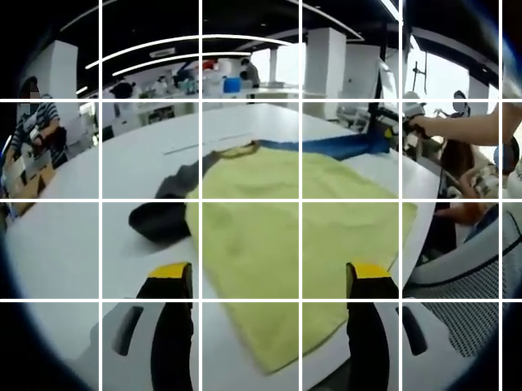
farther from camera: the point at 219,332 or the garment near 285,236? garment near 285,236
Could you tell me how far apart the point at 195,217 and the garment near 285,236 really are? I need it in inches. 4.7
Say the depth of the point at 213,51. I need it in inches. 170.5
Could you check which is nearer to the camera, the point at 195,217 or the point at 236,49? point at 195,217
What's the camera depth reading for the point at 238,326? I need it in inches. 4.9
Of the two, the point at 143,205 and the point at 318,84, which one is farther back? point at 318,84
